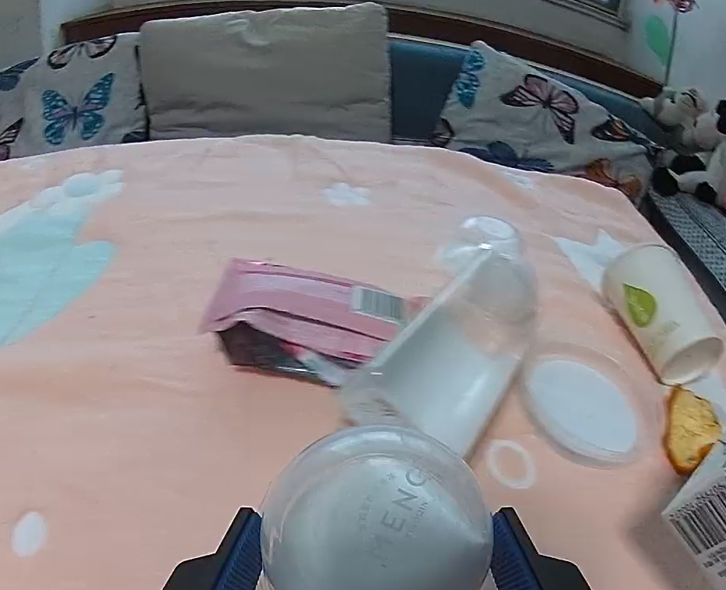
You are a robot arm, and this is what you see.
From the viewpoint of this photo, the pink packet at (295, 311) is 23.7 cm away.
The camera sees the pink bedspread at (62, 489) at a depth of 17.4 cm.
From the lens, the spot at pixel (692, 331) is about 25.1 cm away.
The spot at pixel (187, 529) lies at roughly 16.9 cm from the camera.
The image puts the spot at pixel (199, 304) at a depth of 28.2 cm.
